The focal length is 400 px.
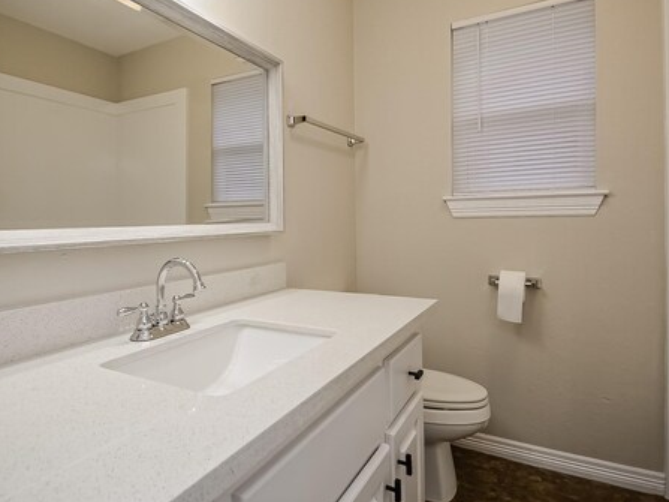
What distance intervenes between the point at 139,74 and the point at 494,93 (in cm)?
156

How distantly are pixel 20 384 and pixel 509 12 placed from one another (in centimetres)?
220

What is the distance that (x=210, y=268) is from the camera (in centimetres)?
125

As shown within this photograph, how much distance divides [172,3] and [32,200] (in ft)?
2.11

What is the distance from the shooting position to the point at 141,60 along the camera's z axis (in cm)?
99

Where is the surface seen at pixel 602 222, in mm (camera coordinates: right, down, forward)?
(1084, -123, 1760)

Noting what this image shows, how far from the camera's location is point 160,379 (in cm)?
87

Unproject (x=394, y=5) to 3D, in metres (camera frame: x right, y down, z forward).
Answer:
(0.30, -1.28, 2.07)

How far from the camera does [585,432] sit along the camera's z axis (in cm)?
185

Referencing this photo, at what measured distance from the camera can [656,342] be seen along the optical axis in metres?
1.72

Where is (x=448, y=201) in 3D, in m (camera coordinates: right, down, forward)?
(0.54, -0.24, 1.99)

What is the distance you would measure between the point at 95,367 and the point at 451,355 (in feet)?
5.56

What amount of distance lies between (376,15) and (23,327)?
2.14 metres

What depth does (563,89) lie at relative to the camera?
1790mm

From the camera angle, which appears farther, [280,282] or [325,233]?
[325,233]

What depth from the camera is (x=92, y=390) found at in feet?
2.03

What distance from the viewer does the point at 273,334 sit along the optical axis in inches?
41.5

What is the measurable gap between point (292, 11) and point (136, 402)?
1608 mm

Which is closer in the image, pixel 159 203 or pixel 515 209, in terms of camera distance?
pixel 159 203

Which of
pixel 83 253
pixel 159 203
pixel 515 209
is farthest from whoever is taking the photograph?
pixel 515 209

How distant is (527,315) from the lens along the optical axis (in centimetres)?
190

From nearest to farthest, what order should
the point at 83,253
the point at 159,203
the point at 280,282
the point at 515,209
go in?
the point at 83,253, the point at 159,203, the point at 280,282, the point at 515,209
